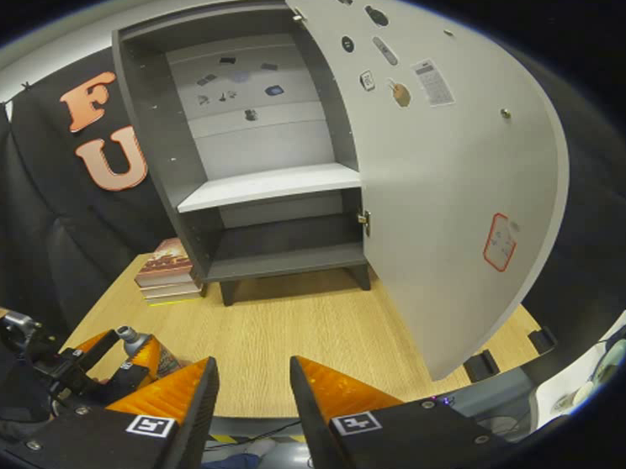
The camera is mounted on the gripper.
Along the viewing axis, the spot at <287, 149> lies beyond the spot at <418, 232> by 52.2 centimetres.
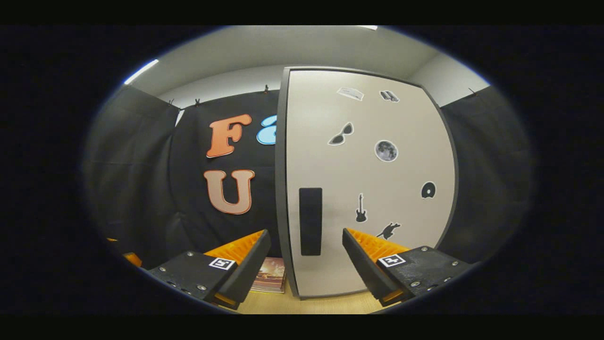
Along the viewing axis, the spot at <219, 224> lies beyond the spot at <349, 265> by 58.4 centimetres.
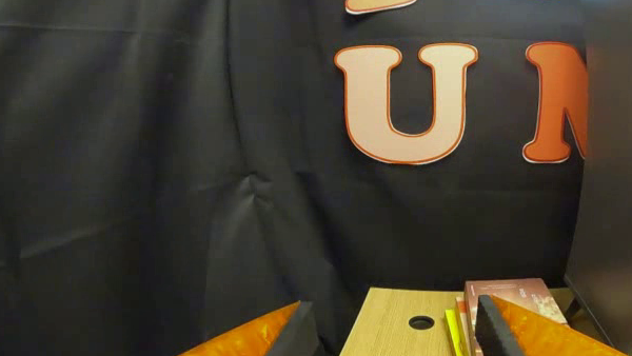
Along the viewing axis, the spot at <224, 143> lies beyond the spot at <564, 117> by 29.3 centimetres.
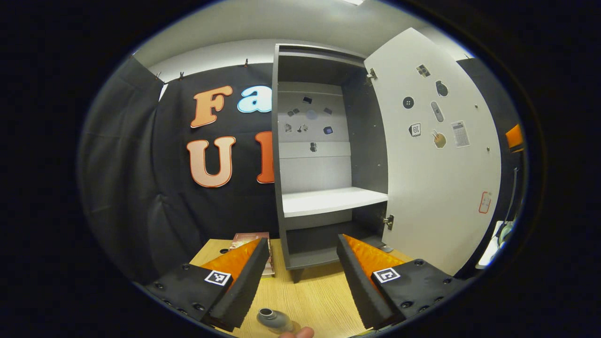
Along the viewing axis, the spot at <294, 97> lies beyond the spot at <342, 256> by 54.5 centimetres.
